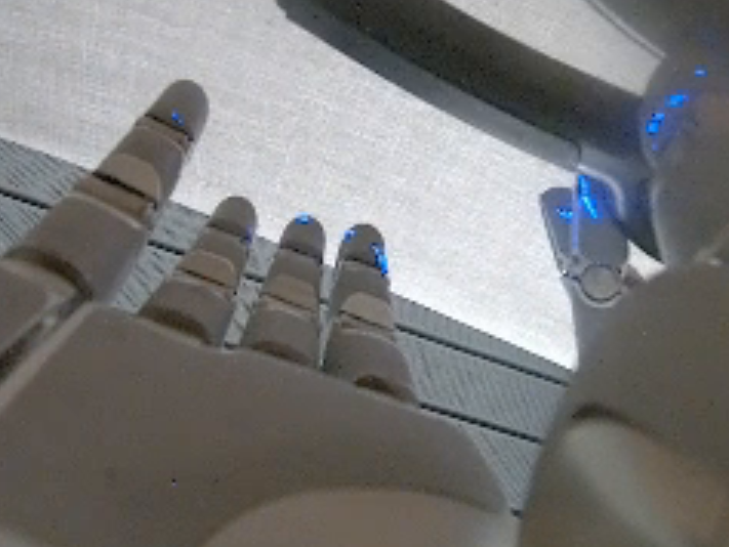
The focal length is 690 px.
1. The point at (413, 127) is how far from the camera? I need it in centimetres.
About 68.6 cm
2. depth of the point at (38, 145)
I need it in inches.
About 28.2 in
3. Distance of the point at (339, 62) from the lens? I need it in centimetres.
About 63.7 cm
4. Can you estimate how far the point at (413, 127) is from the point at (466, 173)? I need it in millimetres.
About 78 mm
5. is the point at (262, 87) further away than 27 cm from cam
Yes
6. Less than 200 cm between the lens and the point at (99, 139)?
Yes
